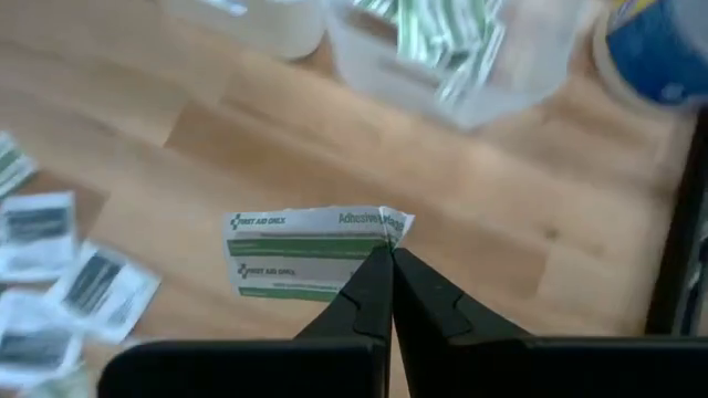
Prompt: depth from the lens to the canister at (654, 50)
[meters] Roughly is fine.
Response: 0.24 meters.

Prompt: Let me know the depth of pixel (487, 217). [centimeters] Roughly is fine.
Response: 27 centimeters.

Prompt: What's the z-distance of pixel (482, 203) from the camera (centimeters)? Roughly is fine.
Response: 27 centimeters.

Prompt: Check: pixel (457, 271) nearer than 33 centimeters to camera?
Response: Yes.

